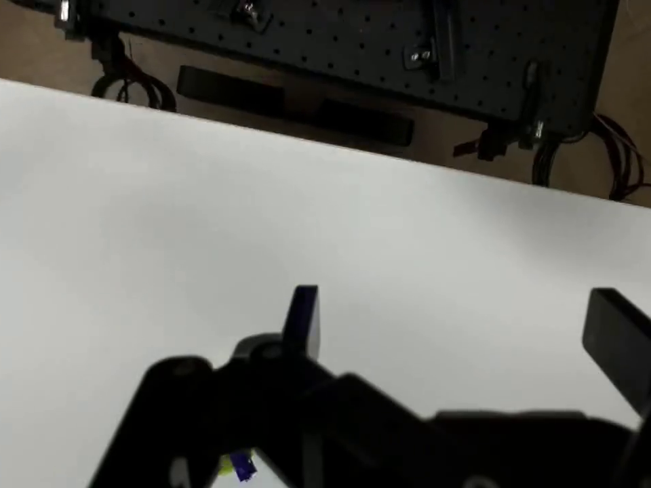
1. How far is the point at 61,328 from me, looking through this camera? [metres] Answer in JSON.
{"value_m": 0.589}
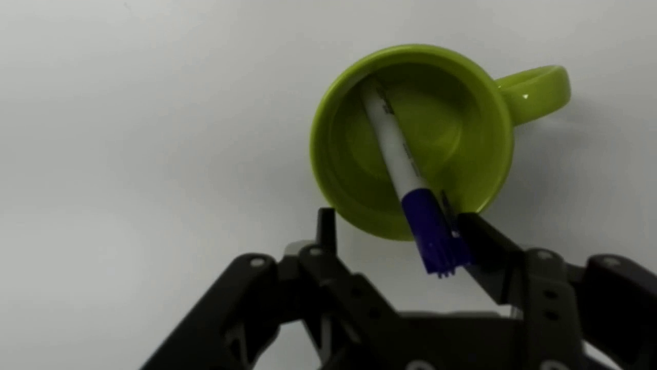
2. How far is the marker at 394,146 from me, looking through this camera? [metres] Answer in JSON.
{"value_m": 0.183}
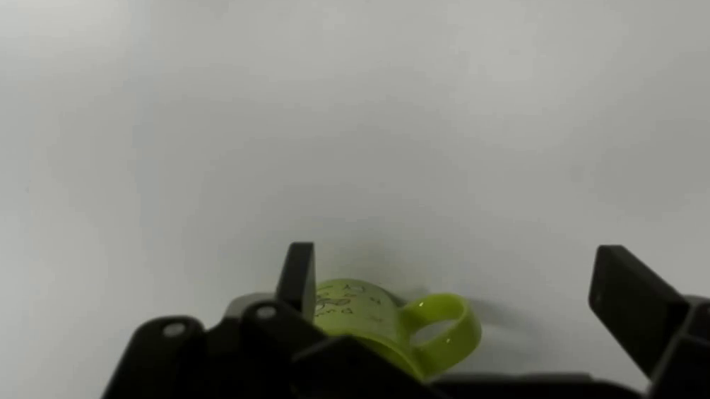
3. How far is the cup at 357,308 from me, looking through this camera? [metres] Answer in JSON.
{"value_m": 0.268}
